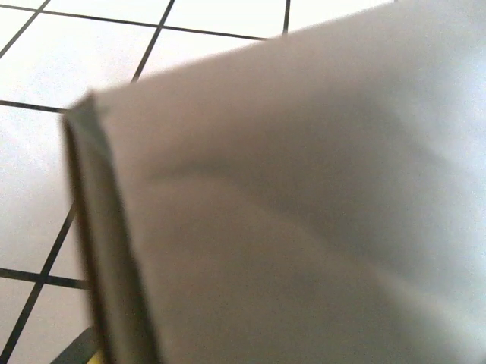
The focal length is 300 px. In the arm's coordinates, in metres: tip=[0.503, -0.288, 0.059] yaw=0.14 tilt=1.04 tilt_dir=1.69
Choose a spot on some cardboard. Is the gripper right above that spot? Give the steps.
Cardboard: at (304, 212)
Where the gripper would land: (242, 315)
Gap right in the image ≈ 0.033 m
Gap up in the image ≈ 0.050 m
Image right, in the arm's axes = (cos(yaw), sin(yaw)) = (cos(0.14), sin(0.14)) = (0.990, 0.140)
Image up, in the arm's axes = (-sin(yaw), cos(yaw)) = (-0.140, 0.990)
Move = gap right * image right + gap up * image up = 0.033 * (0.990, 0.140) + 0.050 * (-0.140, 0.990) = (0.026, 0.054) m
New position = tip + move = (0.503, -0.288) + (0.026, 0.054) = (0.529, -0.234) m
Length of the move = sqrt(0.026^2 + 0.054^2) = 0.060 m
Lined up (within 0.02 m)? 0.060 >= 0.02, so no
